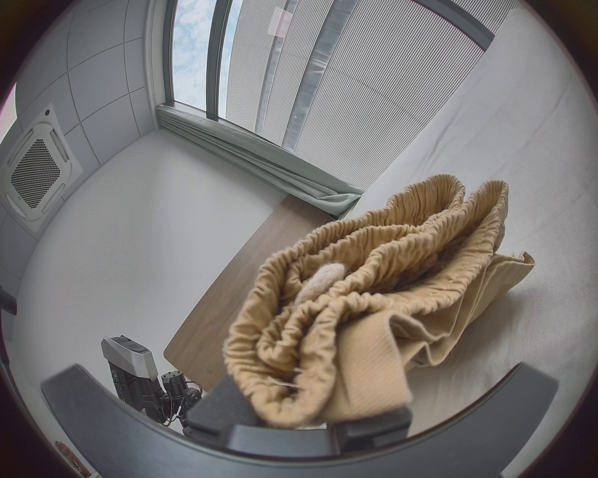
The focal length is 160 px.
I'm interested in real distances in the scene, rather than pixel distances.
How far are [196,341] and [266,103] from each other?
1618 millimetres

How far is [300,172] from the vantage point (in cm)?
114.3

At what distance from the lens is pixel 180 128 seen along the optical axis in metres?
1.284

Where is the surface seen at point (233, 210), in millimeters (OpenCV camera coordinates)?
(-495, -225, 1180)

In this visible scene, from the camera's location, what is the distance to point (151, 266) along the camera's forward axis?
0.834m

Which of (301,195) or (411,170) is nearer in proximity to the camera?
(411,170)

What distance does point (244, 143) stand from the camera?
3.753 feet

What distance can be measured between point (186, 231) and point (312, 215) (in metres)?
0.972

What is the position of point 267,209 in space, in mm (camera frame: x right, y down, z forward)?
(-245, -243, 1270)

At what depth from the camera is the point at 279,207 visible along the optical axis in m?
1.264

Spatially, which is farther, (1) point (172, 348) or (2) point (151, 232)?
(2) point (151, 232)

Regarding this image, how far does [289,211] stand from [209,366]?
116.8 cm

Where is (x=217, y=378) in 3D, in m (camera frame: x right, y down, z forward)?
(-0.417, 0.720, 0.618)

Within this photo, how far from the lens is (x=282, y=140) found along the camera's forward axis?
113.4 cm

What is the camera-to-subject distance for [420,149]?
1.645ft

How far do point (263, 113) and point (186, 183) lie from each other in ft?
2.801

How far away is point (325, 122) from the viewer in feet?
2.918

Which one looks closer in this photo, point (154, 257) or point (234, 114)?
point (154, 257)

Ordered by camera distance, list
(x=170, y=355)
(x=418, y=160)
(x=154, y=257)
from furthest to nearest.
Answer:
(x=154, y=257), (x=170, y=355), (x=418, y=160)

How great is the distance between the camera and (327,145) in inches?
39.24

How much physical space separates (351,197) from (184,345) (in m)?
1.397

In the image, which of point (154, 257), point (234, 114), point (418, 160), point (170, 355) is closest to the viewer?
point (418, 160)

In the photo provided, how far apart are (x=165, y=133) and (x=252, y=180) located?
1.418 metres
